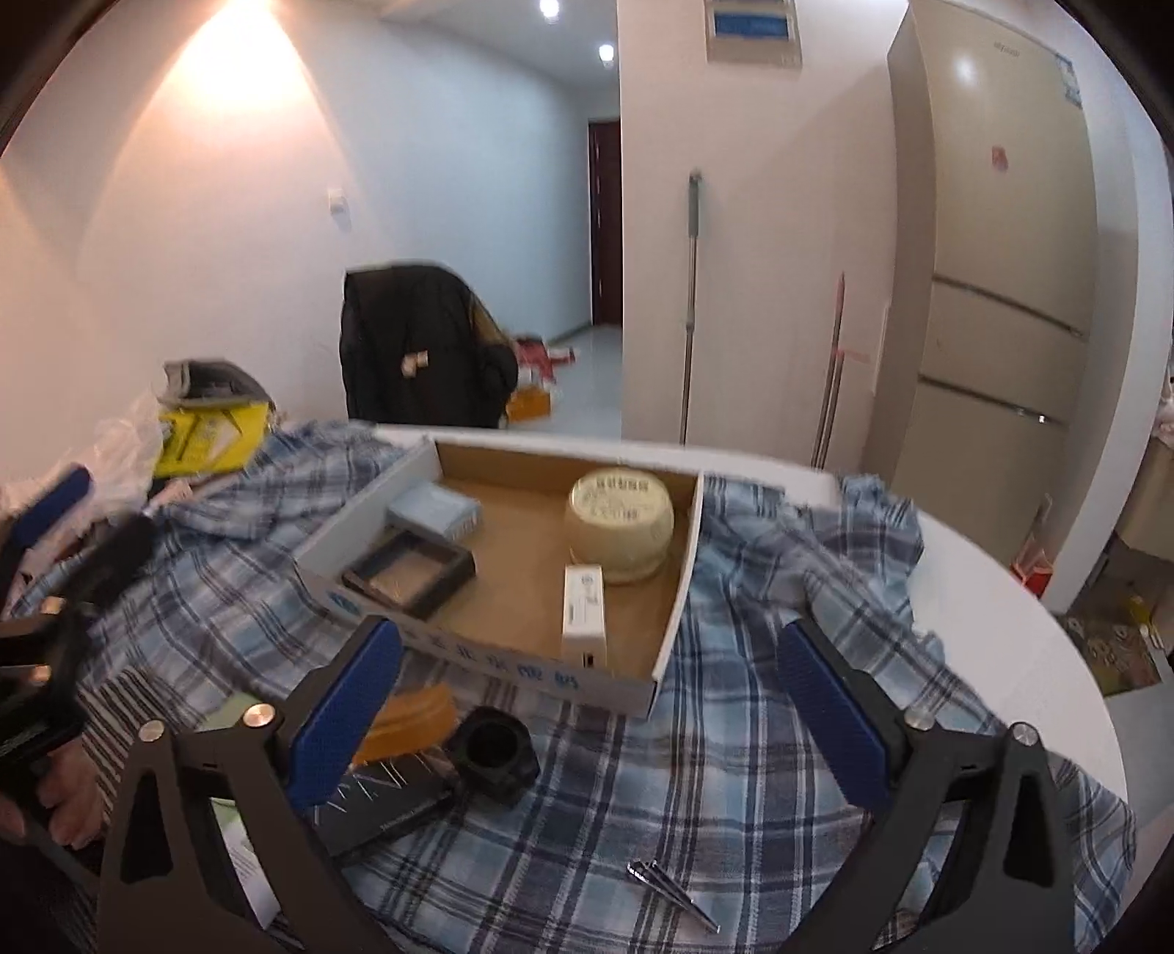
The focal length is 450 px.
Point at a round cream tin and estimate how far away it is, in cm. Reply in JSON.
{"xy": [621, 522], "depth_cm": 27.5}
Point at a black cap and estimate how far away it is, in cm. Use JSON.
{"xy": [492, 753], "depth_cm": 16.7}
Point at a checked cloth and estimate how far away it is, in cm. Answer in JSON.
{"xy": [734, 771], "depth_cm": 17.9}
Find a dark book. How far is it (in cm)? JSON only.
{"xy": [389, 797], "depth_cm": 14.5}
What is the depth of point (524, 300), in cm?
321.1
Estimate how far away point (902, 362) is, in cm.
98.5
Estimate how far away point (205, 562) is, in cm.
30.5
